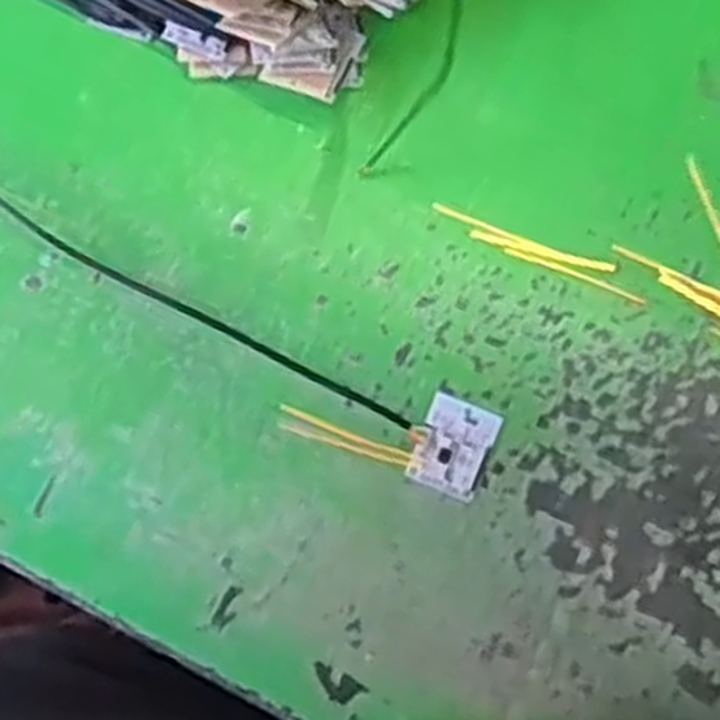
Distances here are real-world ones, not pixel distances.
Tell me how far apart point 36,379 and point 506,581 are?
18.0 centimetres

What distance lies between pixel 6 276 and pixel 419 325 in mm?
152

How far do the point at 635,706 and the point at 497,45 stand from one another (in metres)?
0.24

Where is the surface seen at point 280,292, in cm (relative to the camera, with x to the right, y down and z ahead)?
(-2.9, -2.5, 43.2)

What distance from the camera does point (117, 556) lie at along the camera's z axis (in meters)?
0.41

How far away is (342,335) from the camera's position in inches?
16.91

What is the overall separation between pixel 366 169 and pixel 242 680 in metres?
0.19

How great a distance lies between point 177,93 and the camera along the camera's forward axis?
44.5 cm

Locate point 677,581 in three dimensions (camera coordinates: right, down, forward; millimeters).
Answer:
(109, 76, 416)

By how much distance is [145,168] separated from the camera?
1.447 feet

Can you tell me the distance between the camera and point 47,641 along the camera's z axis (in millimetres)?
471

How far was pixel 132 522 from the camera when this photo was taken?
1.366 feet

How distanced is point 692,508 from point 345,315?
0.456 ft

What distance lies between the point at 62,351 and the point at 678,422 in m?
0.22

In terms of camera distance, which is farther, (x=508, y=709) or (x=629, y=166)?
(x=629, y=166)

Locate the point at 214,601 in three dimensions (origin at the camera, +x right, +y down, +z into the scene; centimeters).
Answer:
(-5.0, 8.2, 41.1)

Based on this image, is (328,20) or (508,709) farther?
(328,20)

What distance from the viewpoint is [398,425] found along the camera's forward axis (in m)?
0.42

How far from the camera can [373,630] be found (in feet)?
1.34

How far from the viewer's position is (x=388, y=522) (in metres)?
0.42

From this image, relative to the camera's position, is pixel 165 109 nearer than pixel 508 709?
No
